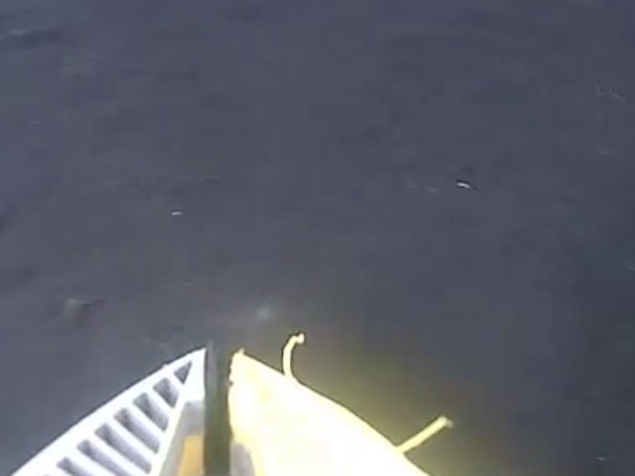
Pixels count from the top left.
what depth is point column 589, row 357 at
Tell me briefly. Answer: 179 mm, roughly.
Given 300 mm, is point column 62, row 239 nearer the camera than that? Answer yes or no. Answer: Yes
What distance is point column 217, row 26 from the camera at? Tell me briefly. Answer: Point column 217, row 26 sits about 218 mm away.
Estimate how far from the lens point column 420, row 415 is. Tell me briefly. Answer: 171 mm, roughly.
